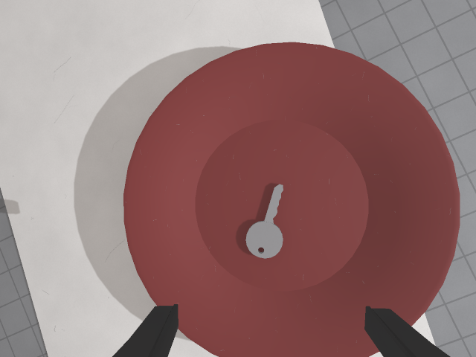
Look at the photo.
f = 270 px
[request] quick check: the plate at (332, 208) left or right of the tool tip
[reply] right
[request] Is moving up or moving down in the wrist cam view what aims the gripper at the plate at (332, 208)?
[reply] up
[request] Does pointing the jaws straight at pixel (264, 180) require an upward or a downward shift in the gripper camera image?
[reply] up
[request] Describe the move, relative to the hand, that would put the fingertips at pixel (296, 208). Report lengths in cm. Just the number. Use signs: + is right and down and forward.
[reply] [2.6, -1.7, 8.7]
